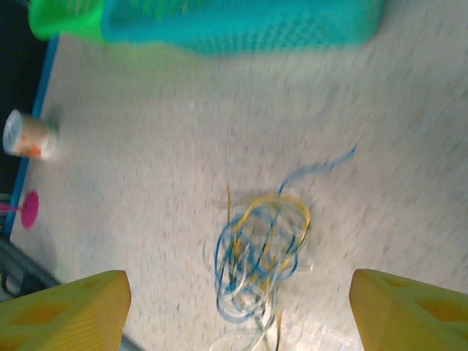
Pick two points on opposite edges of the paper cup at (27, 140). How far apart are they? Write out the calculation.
Physical span: about 6.8 cm
Edge pixels: (23, 155), (35, 119)
Span in the image = sqrt((35 - 23)^2 + (155 - 119)^2) = 38 px
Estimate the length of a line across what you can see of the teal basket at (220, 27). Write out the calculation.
Physical span: about 24.2 cm
Edge pixels: (101, 27), (378, 27)
Span in the image = 378 - 101 = 277 px
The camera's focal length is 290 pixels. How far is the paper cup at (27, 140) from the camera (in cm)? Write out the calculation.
Depth = focal length * physical span / span in the image = 290 * 6.8 / 38 = 51.9 cm
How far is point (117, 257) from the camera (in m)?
0.372
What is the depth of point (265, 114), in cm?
27.4
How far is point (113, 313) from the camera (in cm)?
8.4
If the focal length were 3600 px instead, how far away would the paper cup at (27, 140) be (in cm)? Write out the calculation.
Depth = focal length * physical span / span in the image = 3600 * 6.8 / 38 = 644.2 cm
